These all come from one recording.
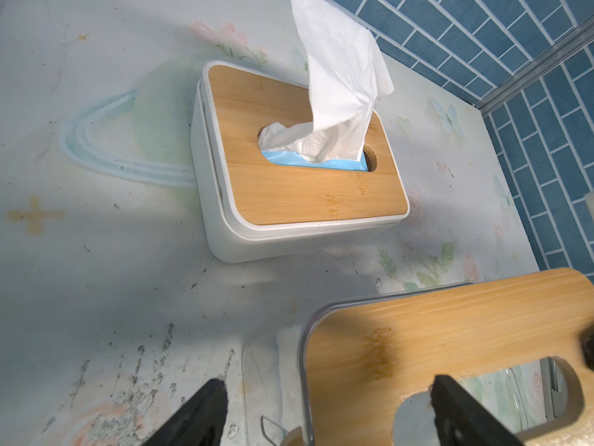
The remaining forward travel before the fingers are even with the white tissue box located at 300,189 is 11.5 cm.
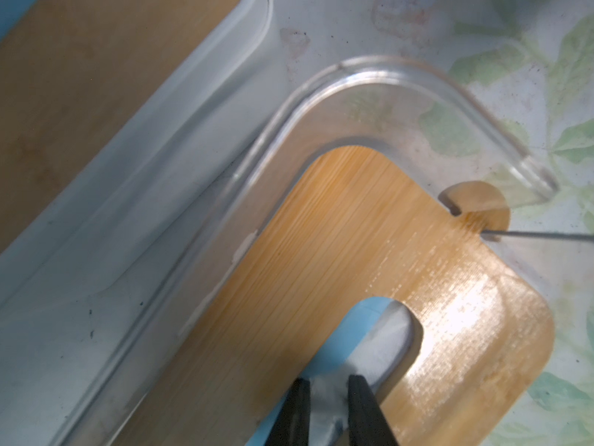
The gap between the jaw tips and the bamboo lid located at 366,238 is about 5.2 cm.
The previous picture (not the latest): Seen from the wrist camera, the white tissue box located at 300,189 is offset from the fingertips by 2.1 cm to the left.
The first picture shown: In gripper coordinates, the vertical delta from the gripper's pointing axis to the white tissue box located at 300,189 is 3.6 cm up.
